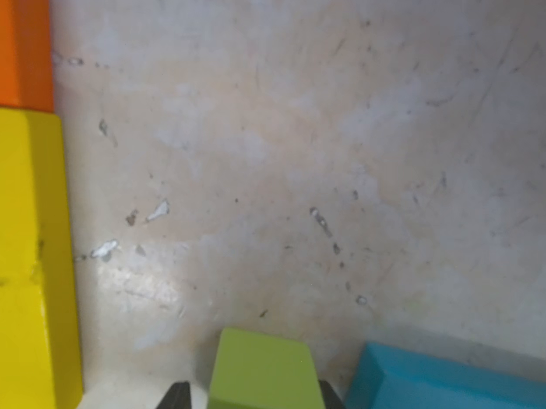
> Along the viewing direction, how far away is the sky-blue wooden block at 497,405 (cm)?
9.0 cm
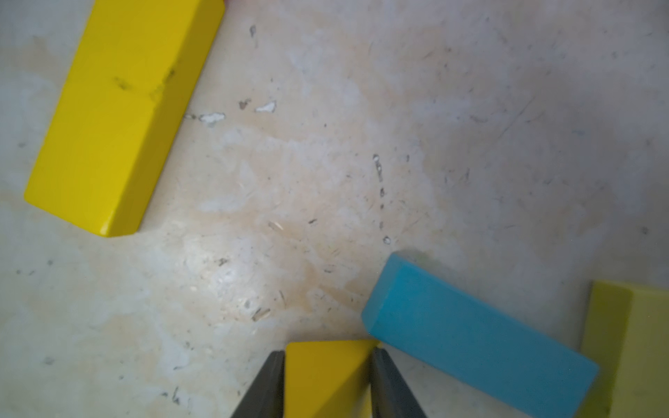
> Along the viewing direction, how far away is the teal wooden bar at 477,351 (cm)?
8.5 cm
